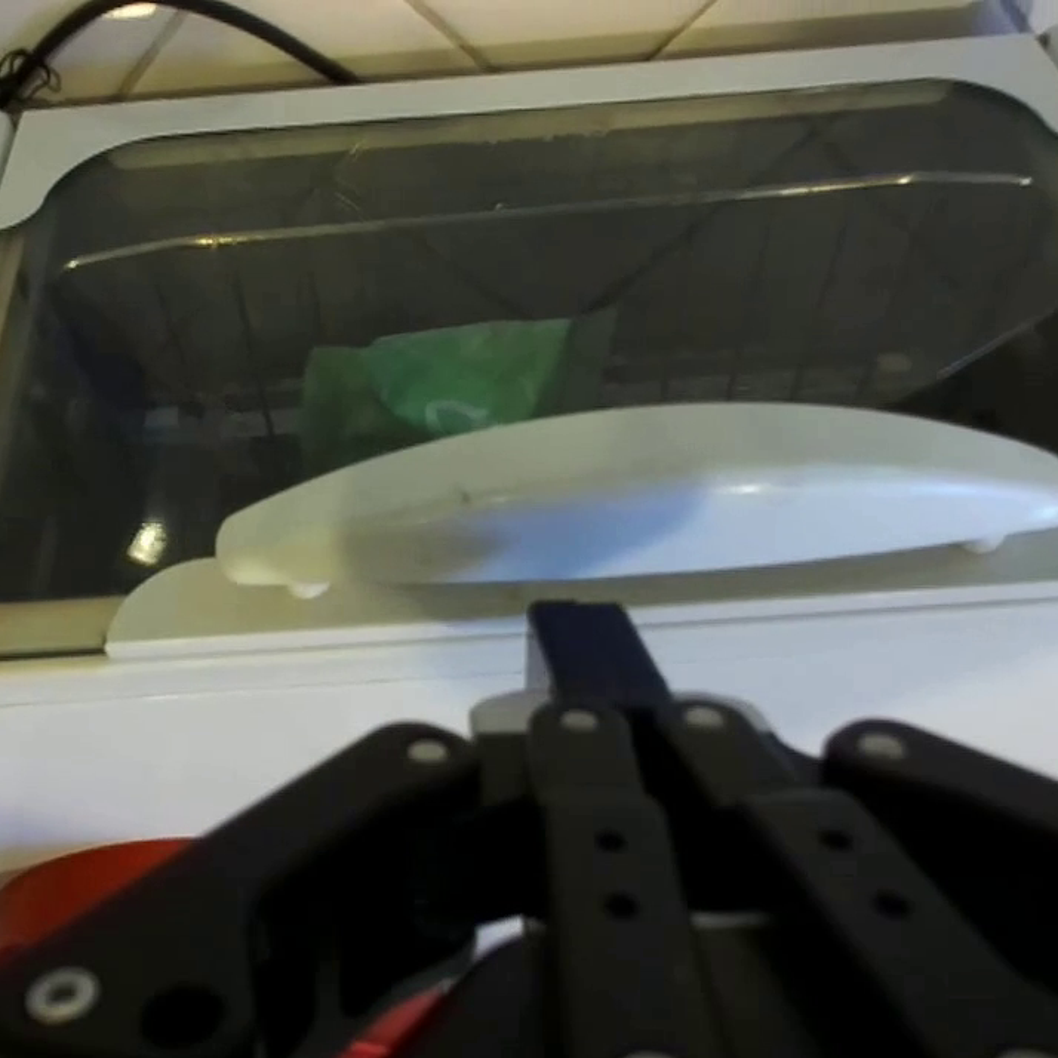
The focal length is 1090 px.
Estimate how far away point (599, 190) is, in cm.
27.9
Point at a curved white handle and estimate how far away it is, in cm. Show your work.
Pixel: (692, 486)
Endpoints: (642, 408), (653, 573)
Span in pixels = sqrt((653 - 642)^2 + (573 - 408)^2) = 165 px
Physical span ≈ 2.8 cm
Distance from the camera = focal length * physical span / span in pixels = 1090 * 2.8 / 165 = 18.5 cm
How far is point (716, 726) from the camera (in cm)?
12.7
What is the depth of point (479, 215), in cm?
27.8
